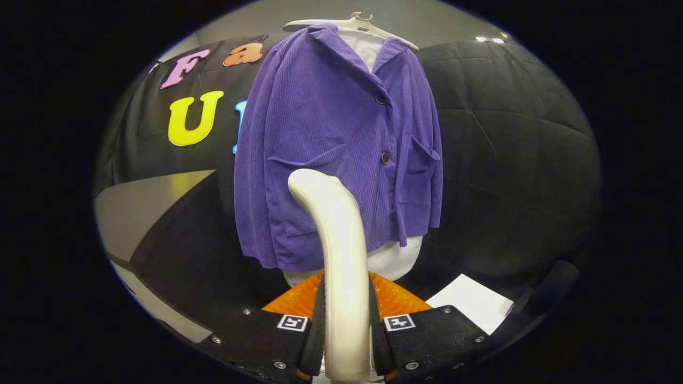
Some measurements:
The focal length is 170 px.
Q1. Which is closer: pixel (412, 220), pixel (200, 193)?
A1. pixel (200, 193)

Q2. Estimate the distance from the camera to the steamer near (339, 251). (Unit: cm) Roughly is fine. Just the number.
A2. 12

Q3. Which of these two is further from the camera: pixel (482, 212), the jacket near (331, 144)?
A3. pixel (482, 212)

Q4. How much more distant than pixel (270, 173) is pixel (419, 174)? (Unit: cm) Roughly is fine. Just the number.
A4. 9

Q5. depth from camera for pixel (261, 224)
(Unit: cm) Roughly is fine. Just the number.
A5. 25

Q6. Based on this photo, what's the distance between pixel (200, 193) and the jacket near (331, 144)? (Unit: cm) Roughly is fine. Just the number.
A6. 22

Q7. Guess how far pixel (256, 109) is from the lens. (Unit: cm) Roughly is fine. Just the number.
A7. 20

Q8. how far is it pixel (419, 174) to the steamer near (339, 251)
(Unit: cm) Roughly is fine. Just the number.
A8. 27

